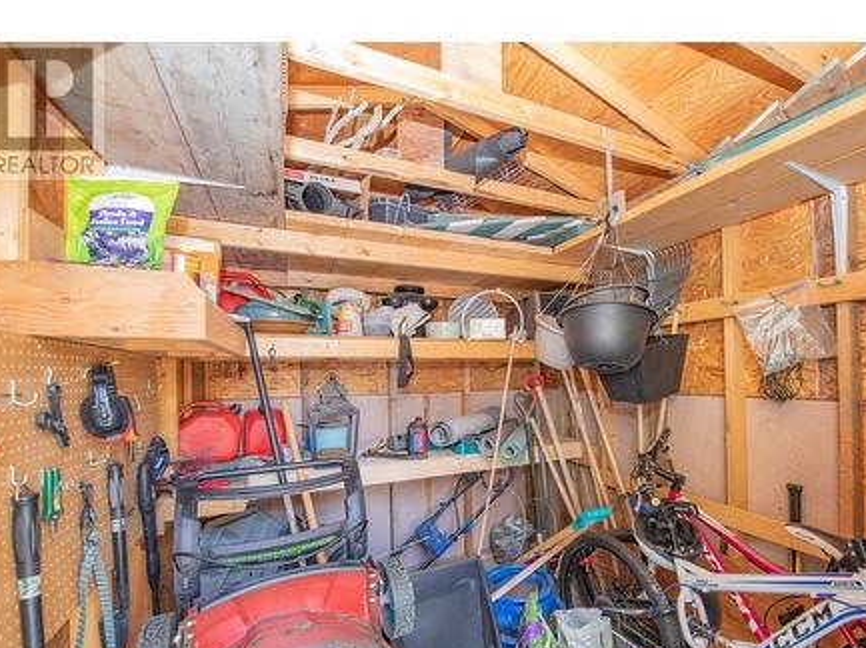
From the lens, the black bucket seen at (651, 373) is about 6.1ft away.
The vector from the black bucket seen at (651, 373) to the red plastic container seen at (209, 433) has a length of 5.5ft.
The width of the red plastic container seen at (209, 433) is 0.8ft.
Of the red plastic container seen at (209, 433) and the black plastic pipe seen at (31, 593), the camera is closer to the black plastic pipe.
